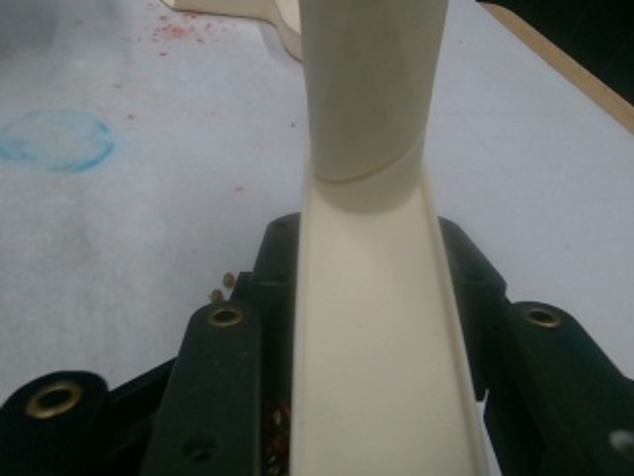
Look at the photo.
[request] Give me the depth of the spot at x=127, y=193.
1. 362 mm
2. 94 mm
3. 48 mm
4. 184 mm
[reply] 4
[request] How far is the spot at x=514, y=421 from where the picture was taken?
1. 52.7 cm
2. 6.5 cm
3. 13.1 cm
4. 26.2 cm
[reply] 2
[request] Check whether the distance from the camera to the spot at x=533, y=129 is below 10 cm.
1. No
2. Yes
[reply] 1
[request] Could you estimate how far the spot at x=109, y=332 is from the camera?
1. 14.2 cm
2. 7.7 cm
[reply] 1
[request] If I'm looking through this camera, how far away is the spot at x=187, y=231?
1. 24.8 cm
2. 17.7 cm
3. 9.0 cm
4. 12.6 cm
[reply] 2
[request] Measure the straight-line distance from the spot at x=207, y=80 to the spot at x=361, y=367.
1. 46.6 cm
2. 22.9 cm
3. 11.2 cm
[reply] 2
